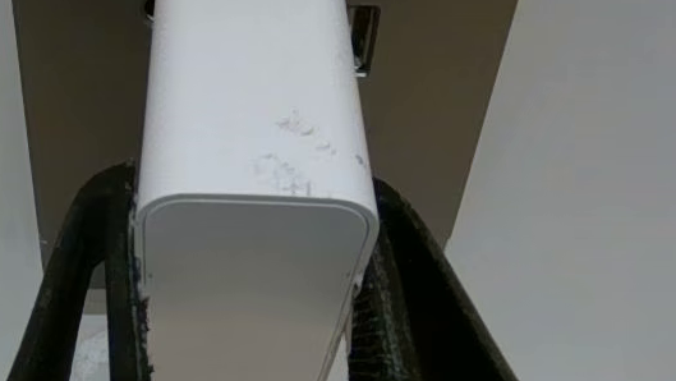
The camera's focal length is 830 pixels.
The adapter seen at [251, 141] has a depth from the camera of 10.6 cm.
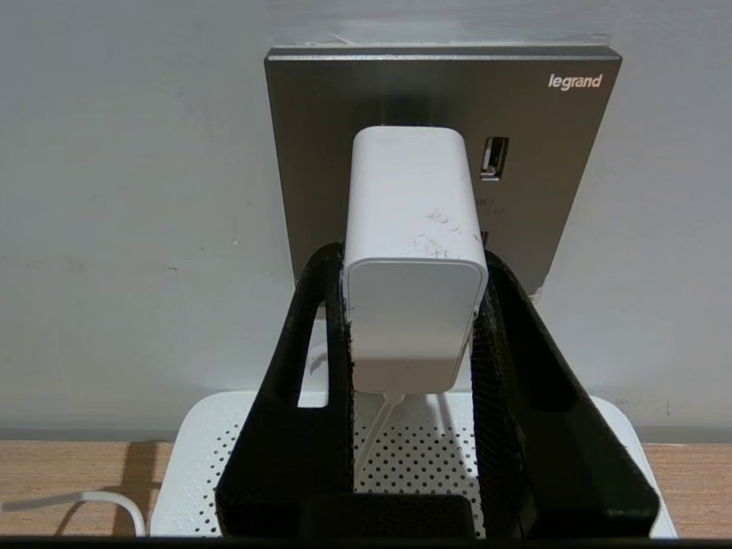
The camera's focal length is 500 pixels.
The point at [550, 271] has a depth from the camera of 17.4 cm.
